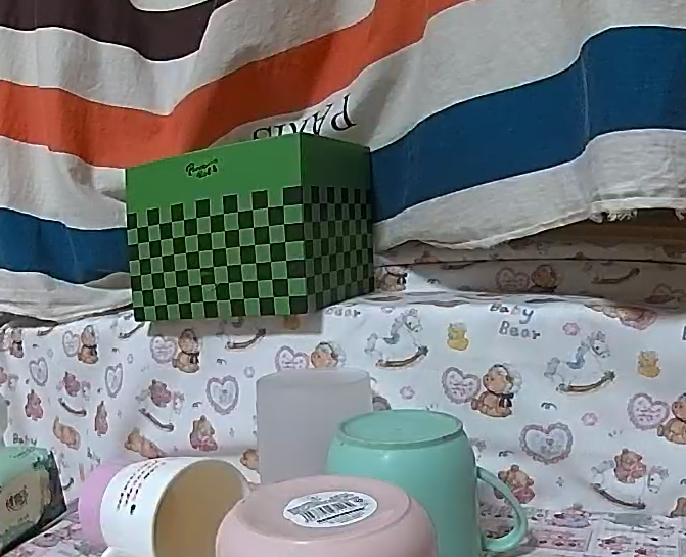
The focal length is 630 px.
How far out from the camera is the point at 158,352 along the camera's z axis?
0.540 m

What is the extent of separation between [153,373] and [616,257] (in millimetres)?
412

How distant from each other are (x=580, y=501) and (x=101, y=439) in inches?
17.51

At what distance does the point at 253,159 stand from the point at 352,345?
6.25 inches

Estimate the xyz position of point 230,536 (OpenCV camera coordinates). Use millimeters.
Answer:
(-42, 86, 203)

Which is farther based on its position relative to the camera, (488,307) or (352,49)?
(352,49)

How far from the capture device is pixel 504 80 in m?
0.428

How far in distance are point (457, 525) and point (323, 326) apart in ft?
0.668

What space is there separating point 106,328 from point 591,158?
0.447m

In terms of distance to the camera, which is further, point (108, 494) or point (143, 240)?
point (143, 240)

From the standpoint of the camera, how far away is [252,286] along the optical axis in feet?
1.557

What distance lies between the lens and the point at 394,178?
541 millimetres

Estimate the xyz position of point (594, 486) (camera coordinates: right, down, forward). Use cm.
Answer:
(17.4, 14.3, 39.4)

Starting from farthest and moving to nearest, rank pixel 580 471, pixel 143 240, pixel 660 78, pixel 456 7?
pixel 143 240 > pixel 456 7 > pixel 580 471 > pixel 660 78

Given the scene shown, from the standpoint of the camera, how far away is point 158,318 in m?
0.518

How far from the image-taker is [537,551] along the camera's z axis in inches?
13.59

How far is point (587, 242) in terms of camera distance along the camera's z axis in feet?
1.657

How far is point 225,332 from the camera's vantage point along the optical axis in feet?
1.677

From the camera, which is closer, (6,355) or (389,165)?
(389,165)

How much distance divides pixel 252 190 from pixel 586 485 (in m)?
0.324

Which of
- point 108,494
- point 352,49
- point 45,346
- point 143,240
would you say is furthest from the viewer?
point 45,346

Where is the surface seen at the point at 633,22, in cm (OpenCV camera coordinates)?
(15.2, -15.7, 31.6)

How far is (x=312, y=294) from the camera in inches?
18.24
